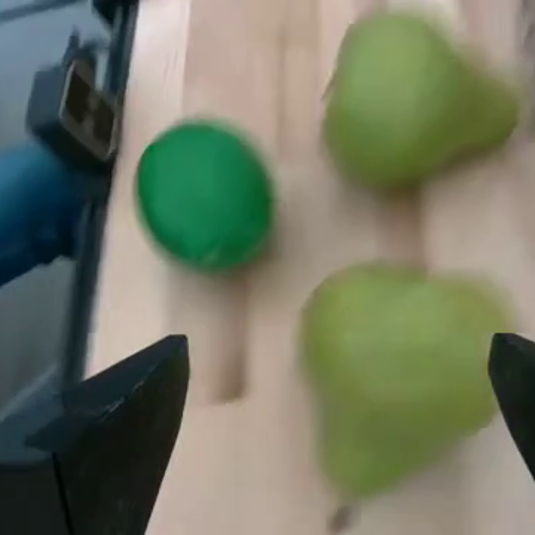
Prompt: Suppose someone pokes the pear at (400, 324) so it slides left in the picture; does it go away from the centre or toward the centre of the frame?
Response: toward the centre

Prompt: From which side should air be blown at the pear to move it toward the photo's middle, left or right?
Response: right

